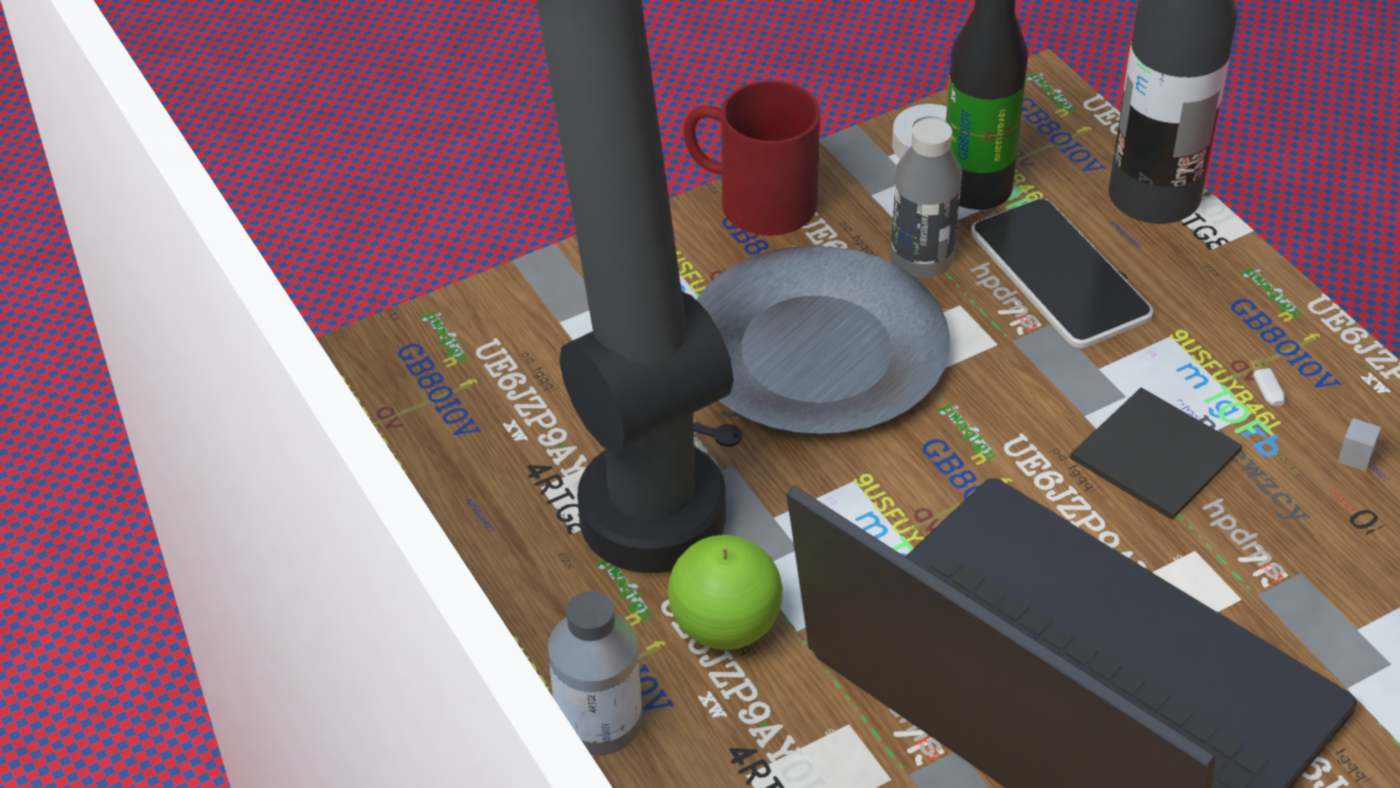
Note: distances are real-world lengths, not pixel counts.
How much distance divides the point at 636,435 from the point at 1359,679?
0.513m

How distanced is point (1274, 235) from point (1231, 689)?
172.5 centimetres

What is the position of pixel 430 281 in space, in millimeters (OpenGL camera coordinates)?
(-367, 153, -3066)

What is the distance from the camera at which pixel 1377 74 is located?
334.8 cm

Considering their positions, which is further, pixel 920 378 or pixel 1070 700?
pixel 920 378

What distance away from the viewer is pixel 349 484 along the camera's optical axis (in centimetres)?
102.3

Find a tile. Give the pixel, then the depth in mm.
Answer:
[1156, 452], 1646 mm

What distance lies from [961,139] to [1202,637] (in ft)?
1.566

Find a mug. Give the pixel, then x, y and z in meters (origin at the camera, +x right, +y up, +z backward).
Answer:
(759, 169), at (0.047, 0.177, -1.773)

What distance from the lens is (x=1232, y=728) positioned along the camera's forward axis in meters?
1.471

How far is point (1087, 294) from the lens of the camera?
5.772ft

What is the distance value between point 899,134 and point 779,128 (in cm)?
11.0

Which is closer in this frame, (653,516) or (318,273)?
(653,516)

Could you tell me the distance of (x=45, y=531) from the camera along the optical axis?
9.078 ft

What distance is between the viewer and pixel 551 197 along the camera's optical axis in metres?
3.182

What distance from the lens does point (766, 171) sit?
1774mm

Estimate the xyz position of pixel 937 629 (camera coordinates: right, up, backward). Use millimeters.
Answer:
(144, -142, -1359)

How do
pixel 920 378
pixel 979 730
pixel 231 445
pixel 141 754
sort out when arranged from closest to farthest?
pixel 231 445
pixel 979 730
pixel 920 378
pixel 141 754

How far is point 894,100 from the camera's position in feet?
10.896
